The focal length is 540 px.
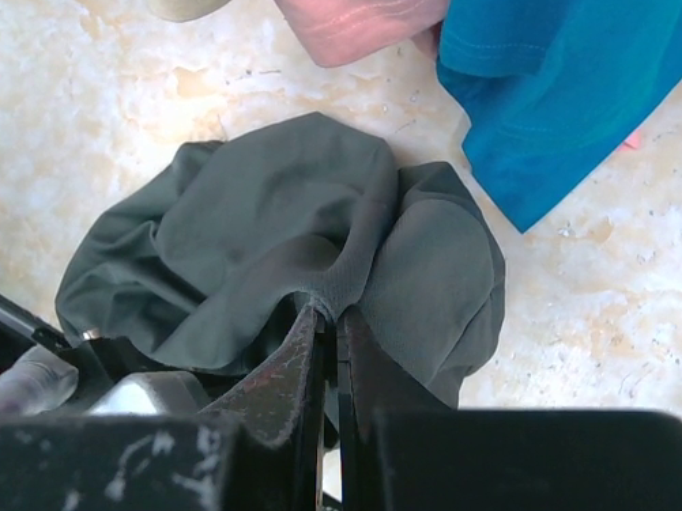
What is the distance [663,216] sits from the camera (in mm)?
386

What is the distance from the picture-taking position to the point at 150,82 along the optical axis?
0.459 meters

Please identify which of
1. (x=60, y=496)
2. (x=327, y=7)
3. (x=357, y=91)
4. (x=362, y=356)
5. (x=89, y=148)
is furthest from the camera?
(x=89, y=148)

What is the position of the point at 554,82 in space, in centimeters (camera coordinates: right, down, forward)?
(6.9, -5.6, 16.8)

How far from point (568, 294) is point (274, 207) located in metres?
0.229

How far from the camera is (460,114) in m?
0.413

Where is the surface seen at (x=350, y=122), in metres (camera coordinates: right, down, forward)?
(0.008, -0.107, 0.428)

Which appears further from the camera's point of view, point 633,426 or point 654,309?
point 654,309

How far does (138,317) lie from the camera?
1.365ft

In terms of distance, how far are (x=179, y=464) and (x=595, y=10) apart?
5.98 inches

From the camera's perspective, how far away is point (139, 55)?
0.462 metres

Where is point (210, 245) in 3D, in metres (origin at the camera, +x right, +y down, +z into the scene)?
(-0.098, -0.008, 0.403)

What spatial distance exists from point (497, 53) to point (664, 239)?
0.852ft

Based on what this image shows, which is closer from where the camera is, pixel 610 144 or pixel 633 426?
pixel 633 426

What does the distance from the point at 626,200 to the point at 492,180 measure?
0.330ft

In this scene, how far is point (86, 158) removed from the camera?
0.467 m

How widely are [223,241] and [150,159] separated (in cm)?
11.8

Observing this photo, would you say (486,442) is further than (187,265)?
No

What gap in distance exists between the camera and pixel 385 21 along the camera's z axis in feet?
0.751

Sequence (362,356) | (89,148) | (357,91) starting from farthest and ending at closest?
(89,148) → (357,91) → (362,356)

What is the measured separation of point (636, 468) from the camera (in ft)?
0.106

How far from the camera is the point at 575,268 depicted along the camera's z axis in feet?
1.297

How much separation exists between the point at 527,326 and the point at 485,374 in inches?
1.89
